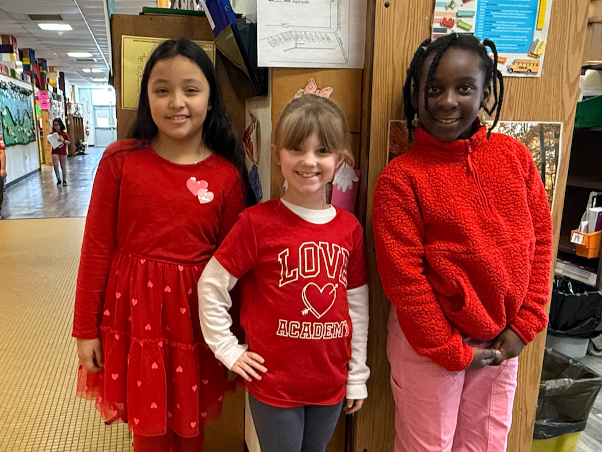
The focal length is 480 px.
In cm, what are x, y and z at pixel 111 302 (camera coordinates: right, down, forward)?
(-47, 19, 121)

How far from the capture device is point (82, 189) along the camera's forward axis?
8617 mm

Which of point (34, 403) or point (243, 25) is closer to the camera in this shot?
point (243, 25)

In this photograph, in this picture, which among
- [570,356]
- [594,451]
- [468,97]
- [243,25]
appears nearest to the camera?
[468,97]

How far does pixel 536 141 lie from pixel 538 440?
1.05 m

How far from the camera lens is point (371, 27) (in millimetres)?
1226

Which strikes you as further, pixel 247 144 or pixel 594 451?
pixel 594 451

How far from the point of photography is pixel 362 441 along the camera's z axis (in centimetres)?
144

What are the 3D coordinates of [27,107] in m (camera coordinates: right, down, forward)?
(-5.67, -2.46, 10.14)

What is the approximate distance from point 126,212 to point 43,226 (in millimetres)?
5061

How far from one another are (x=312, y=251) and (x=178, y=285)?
350 mm

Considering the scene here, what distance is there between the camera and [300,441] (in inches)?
44.7

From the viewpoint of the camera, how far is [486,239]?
3.53 ft

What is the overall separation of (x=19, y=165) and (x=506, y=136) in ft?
33.3

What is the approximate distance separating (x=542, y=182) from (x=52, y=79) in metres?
15.9

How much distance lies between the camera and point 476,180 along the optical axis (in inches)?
43.2

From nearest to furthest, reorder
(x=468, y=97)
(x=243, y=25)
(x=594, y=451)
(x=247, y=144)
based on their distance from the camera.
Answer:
(x=468, y=97) → (x=243, y=25) → (x=247, y=144) → (x=594, y=451)

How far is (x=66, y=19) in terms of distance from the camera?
27.0 feet

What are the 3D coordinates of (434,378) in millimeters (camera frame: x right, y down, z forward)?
(322, 369, 1152)

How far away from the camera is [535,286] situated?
1.13 m

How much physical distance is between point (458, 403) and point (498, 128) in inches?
29.0

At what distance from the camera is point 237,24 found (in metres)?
1.29

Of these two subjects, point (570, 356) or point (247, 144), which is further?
point (570, 356)
